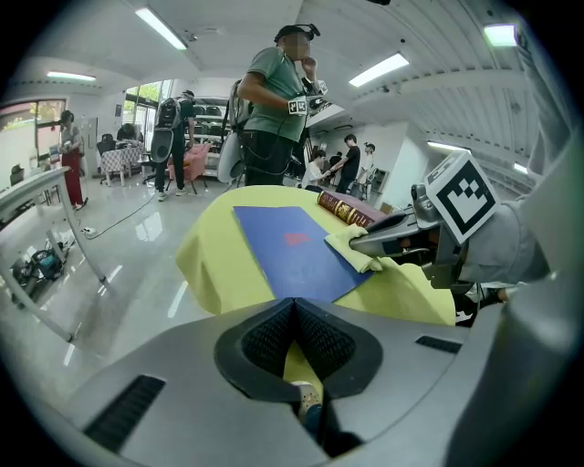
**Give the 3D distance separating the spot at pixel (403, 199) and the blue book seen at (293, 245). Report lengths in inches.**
207.4 inches

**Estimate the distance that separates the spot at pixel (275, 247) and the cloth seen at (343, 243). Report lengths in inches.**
4.4 inches

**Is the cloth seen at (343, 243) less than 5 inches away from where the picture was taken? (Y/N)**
N

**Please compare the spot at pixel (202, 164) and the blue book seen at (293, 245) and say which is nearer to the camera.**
the blue book seen at (293, 245)

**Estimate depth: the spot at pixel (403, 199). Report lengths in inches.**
148.7 inches

